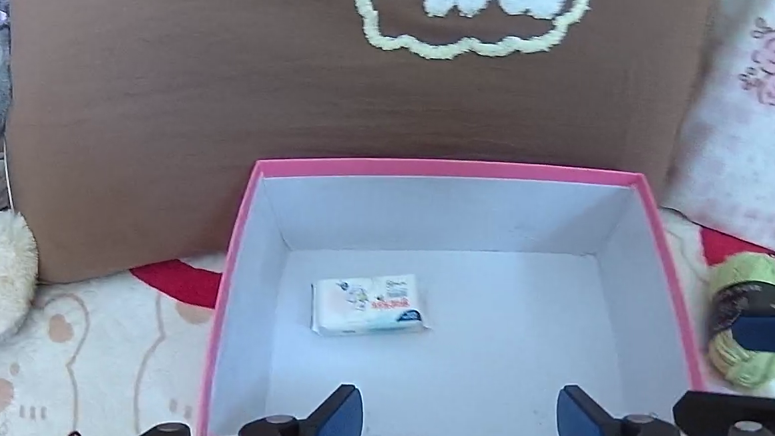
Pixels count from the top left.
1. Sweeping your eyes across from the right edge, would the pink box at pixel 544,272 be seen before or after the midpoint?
Before.
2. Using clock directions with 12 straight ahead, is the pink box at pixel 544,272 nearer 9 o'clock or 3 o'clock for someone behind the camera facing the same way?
3 o'clock.
